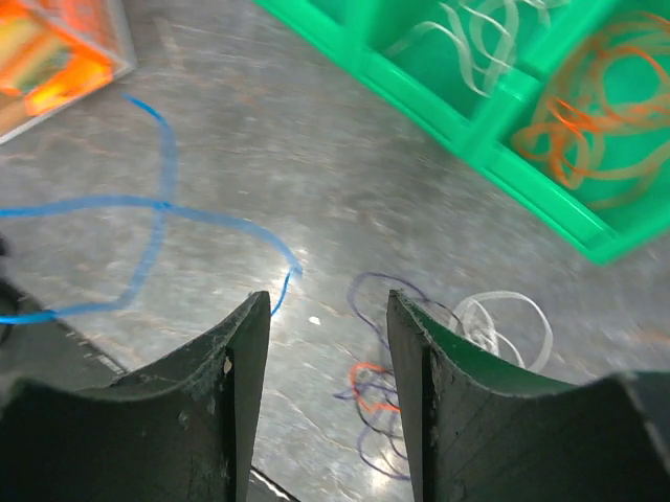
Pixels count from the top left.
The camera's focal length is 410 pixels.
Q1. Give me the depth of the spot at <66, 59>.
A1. 374 millimeters

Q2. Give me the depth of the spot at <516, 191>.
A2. 291 millimeters

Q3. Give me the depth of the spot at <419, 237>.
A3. 342 millimeters

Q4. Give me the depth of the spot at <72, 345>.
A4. 433 millimeters

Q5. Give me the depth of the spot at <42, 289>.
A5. 446 millimeters

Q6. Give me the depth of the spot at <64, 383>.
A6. 434 millimeters

